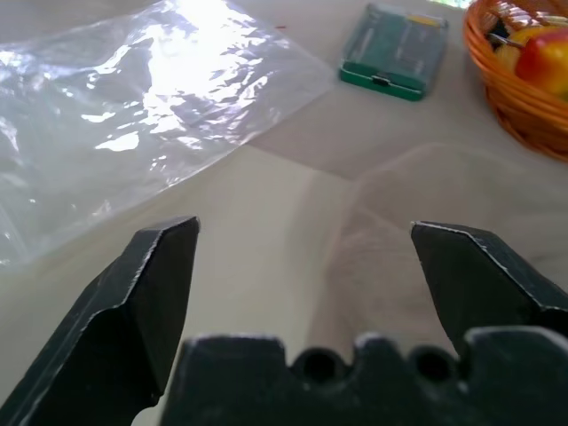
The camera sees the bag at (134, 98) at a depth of 0.306 meters.
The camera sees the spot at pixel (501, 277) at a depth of 0.066 meters.
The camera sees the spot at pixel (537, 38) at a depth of 0.282 meters.
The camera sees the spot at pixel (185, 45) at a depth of 0.347 meters.
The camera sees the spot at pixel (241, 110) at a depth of 0.310 meters.
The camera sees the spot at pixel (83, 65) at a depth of 0.315 meters.
